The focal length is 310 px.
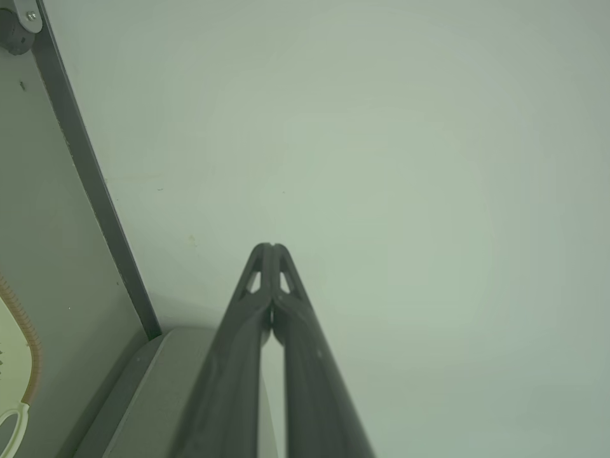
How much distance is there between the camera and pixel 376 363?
82.5 centimetres

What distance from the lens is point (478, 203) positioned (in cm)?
61.4

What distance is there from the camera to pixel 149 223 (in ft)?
2.185

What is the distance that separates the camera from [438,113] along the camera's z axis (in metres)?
0.548

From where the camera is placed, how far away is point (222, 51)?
0.515m

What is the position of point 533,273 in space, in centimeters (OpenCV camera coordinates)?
(46.6, 9.1, 67.5)

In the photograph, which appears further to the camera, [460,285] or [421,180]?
[460,285]

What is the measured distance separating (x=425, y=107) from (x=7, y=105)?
2.298ft

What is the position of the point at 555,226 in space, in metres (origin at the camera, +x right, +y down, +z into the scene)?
(0.468, -0.003, 0.623)

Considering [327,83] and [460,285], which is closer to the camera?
[327,83]

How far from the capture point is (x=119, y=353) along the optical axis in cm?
69.8

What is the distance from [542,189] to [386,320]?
40.2 cm

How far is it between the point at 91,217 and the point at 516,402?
3.910 ft

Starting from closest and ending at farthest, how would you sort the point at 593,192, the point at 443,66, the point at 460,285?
the point at 443,66 → the point at 593,192 → the point at 460,285

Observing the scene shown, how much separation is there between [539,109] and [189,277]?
2.466ft

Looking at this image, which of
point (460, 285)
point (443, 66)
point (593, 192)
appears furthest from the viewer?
point (460, 285)

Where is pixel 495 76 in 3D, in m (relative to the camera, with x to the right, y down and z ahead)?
(0.293, -0.235, 0.514)

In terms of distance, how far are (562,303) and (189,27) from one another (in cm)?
91.7

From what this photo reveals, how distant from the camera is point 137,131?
574 millimetres

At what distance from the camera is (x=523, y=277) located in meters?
0.681

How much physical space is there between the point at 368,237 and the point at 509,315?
1.226ft

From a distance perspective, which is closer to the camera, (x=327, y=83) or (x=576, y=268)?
(x=327, y=83)

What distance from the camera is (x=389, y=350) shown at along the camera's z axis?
801 mm
